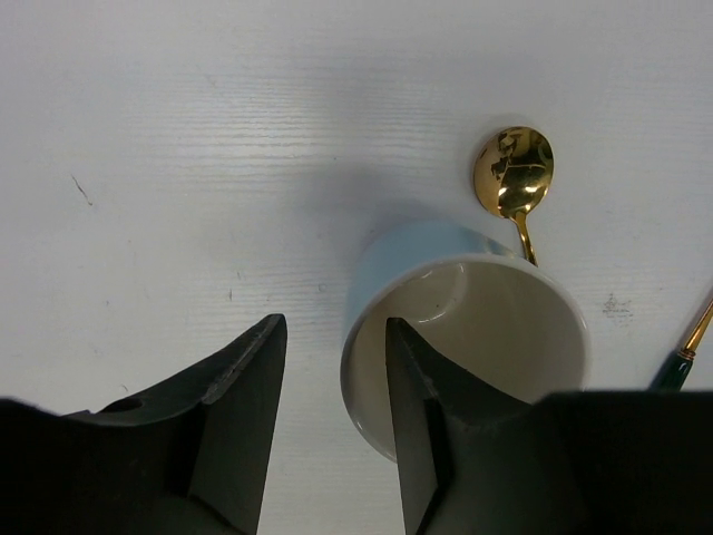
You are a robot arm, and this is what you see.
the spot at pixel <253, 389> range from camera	10cm
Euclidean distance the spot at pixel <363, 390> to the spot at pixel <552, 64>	17cm
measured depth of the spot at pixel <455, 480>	6cm
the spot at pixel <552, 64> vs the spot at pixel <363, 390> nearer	The spot at pixel <363, 390>
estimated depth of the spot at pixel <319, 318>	24cm
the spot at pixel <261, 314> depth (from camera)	24cm
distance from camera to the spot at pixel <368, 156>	22cm
